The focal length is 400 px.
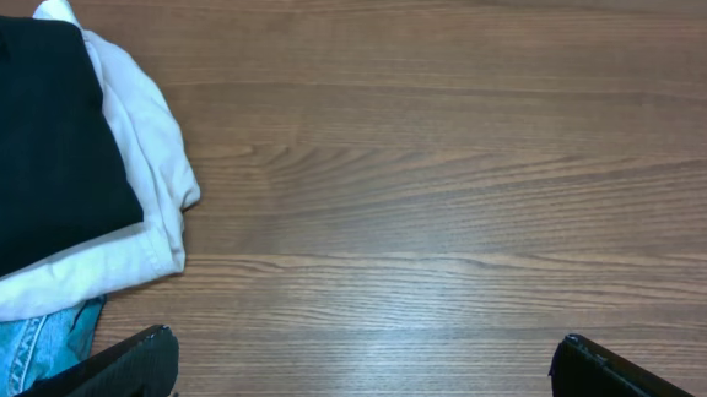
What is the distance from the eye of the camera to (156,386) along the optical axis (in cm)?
8.7

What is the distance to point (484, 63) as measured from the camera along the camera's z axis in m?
0.510

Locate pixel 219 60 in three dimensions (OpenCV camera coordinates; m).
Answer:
(-0.160, -0.165, 0.485)

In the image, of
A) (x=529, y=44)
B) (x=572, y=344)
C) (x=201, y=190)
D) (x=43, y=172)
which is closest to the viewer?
(x=572, y=344)

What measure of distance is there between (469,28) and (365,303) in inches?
15.59

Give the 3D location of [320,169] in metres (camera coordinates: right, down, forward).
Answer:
(-0.034, -0.030, 0.425)

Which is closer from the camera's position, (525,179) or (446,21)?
(525,179)

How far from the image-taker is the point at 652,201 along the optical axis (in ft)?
1.417

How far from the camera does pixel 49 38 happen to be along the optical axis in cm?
32.7

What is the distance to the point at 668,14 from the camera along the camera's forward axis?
0.576 metres

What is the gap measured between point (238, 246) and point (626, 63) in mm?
552

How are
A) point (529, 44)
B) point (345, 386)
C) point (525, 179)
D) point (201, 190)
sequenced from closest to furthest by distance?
point (345, 386) < point (201, 190) < point (525, 179) < point (529, 44)

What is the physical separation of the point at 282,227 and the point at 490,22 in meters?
0.403

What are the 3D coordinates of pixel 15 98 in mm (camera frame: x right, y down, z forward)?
(-253, -75, 308)

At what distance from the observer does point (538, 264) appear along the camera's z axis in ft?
1.285

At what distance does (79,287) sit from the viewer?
0.315 metres

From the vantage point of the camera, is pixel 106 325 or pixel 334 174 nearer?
pixel 106 325

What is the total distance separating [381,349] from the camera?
1.142ft

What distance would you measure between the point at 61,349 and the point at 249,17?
0.418 meters

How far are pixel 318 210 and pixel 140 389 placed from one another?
324mm

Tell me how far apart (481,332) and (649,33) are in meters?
0.514

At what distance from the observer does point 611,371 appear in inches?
2.81

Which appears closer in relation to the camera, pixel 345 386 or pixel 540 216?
pixel 345 386
